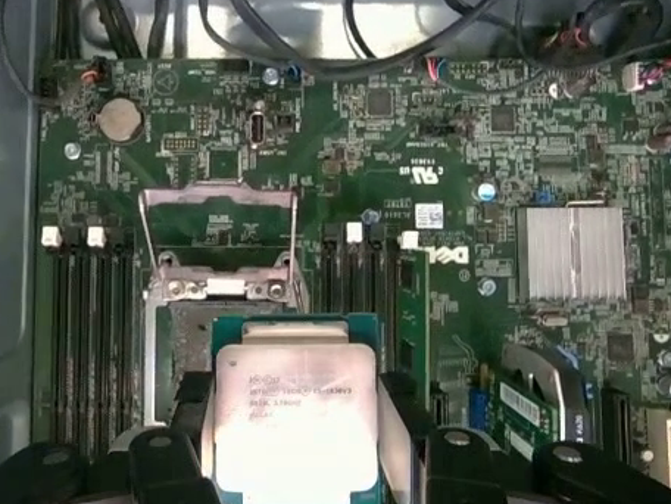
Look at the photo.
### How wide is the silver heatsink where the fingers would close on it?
About 4.5 cm.

